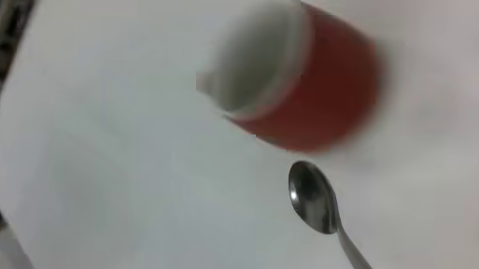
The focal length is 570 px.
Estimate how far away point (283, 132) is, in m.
0.35
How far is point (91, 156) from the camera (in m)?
0.67
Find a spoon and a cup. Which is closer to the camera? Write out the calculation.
Spoon: pixel (313, 197), depth ≈ 20.4 cm
Cup: pixel (292, 77), depth ≈ 32.3 cm
Comparison: 20.4 < 32.3
Closer to the camera: spoon
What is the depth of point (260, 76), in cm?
37.4
